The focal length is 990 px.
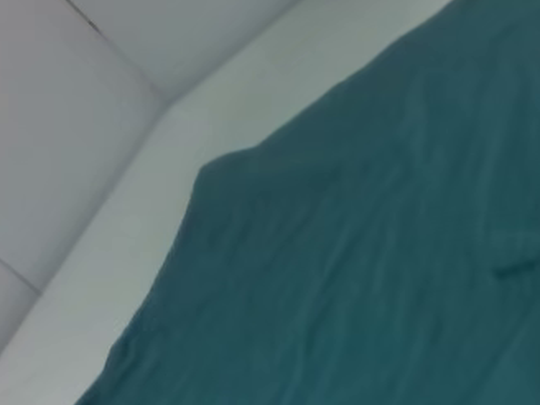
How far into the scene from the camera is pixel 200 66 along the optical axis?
1433 millimetres

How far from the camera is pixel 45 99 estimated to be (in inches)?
53.63

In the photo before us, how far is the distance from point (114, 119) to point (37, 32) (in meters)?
0.150

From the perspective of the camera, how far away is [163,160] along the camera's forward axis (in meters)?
1.238

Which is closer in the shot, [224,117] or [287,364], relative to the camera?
[287,364]

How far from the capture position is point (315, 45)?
1063 millimetres

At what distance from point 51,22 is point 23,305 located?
0.419m

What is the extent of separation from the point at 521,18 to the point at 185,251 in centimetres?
34.9

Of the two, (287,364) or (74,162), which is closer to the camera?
(287,364)

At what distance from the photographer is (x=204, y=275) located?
2.484ft

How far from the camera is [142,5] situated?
55.14 inches

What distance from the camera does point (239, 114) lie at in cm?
109.6

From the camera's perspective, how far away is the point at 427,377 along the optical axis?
0.415m

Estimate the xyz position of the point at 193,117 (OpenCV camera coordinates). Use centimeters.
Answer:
(-9.6, -10.7, 128.5)

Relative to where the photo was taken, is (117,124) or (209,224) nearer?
(209,224)

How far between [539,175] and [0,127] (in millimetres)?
949

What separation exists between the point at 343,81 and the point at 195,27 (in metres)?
0.571

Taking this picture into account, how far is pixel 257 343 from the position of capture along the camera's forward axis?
1.912 ft

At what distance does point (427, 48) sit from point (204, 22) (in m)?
0.687

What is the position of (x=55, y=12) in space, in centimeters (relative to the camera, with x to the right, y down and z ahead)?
(-29.3, -25.9, 142.6)

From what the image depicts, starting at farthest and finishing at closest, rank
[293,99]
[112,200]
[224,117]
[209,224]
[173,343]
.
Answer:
1. [112,200]
2. [224,117]
3. [293,99]
4. [209,224]
5. [173,343]

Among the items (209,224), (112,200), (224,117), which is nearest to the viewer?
(209,224)

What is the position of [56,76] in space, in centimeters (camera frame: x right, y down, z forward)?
(-28.5, -16.8, 139.0)
